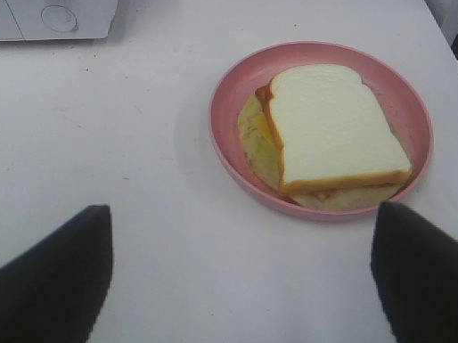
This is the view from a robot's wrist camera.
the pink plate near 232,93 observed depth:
18 inches.
